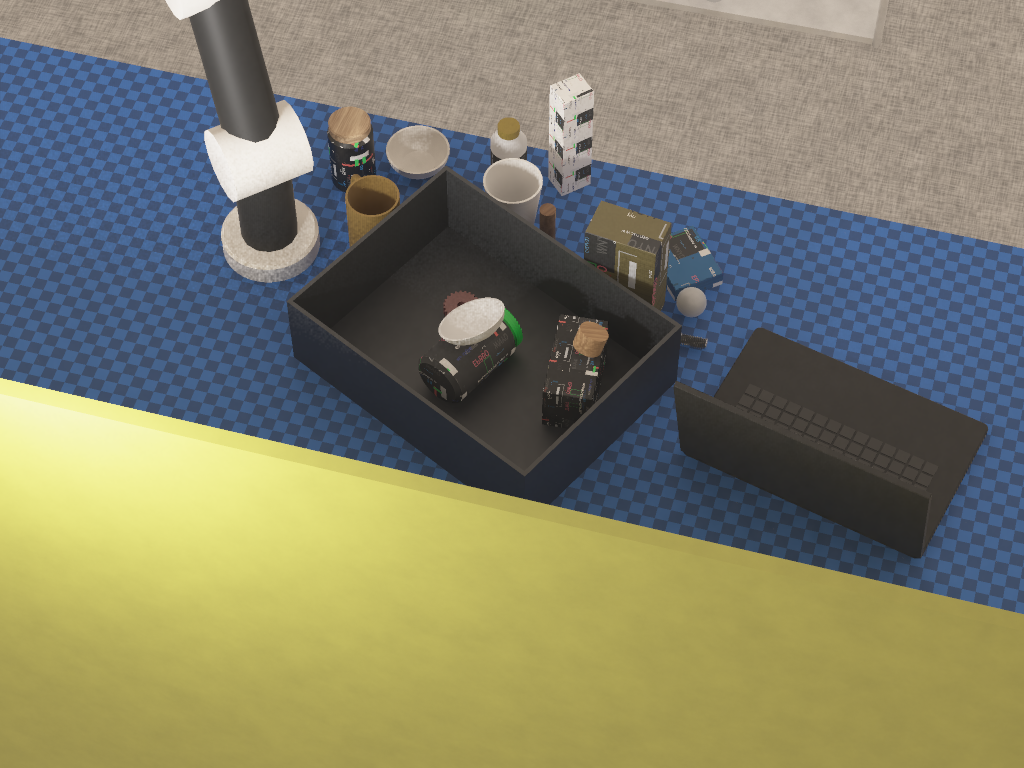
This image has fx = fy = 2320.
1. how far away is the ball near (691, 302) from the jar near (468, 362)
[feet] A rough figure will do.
1
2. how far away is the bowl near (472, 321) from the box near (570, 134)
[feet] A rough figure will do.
1
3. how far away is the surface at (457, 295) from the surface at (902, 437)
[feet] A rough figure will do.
2
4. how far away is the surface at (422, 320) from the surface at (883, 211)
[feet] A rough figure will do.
5
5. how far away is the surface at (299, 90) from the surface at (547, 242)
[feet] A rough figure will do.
5
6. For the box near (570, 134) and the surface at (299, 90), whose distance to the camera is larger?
surface at (299, 90)
